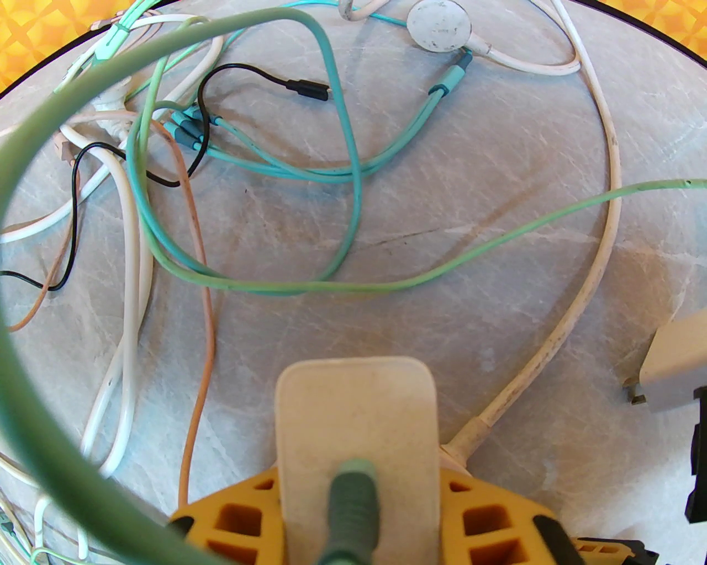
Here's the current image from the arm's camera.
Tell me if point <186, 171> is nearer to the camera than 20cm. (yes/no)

yes

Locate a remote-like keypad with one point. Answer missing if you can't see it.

missing

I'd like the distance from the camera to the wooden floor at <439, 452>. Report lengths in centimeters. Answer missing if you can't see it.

missing

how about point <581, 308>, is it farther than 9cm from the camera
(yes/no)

yes

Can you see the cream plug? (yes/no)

yes

